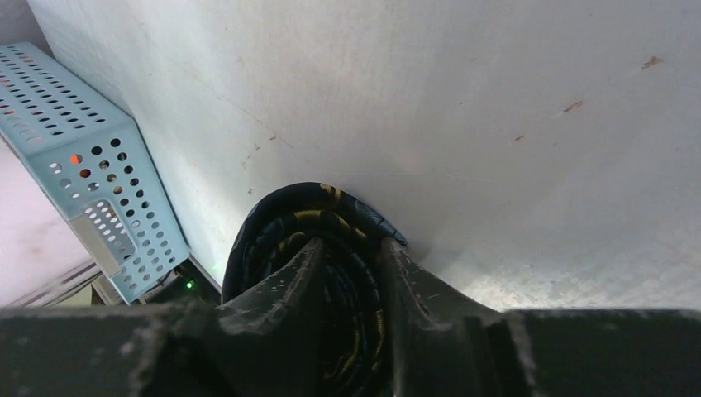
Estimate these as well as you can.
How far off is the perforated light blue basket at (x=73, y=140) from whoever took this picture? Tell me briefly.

Roughly 27.8cm from the viewpoint.

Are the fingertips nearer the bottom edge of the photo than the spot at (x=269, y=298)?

No.

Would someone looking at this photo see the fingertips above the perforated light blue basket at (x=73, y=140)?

No.

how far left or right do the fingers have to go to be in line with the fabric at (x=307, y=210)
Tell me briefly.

Maybe 1.9cm left.

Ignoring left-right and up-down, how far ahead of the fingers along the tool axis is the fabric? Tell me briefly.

Around 1.2cm to go.

